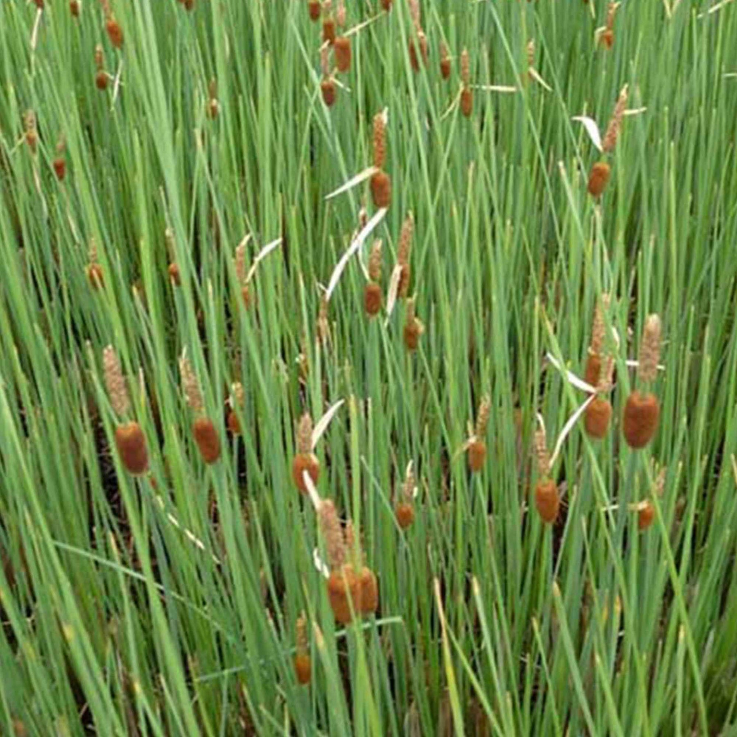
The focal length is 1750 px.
| the dried white leaf @ (353, 250) z distance from camera (feet) | 4.0 |
| the surface at (424, 594) z distance from camera (feet) | 4.4 |
| the surface at (500, 491) z distance from camera (feet) | 4.5 |
| the surface at (345, 588) z distance from camera (feet) | 3.0 |
| the surface at (306, 469) z distance from camera (feet) | 3.2 |
| distance from the dried white leaf @ (353, 250) to the surface at (424, 594) (feet) | 0.9 |
